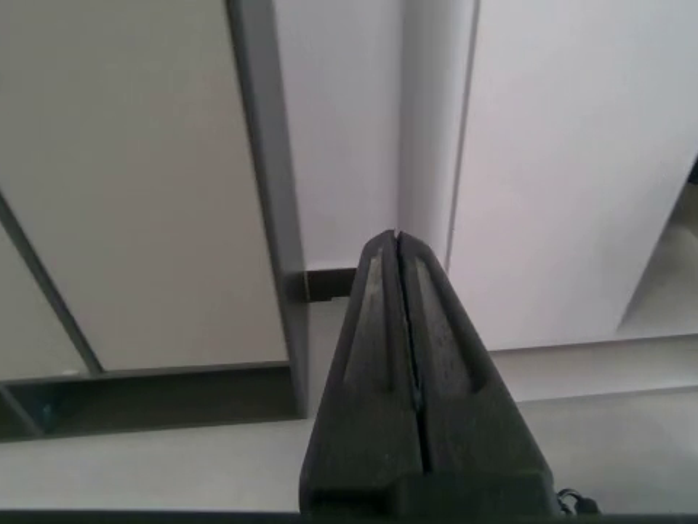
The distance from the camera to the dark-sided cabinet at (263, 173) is 0.37 m.
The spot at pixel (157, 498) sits 0.53 m from the camera.
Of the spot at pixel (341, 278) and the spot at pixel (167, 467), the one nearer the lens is the spot at pixel (167, 467).
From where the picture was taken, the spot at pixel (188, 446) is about 0.57 m away.
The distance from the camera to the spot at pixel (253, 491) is 0.53 m.
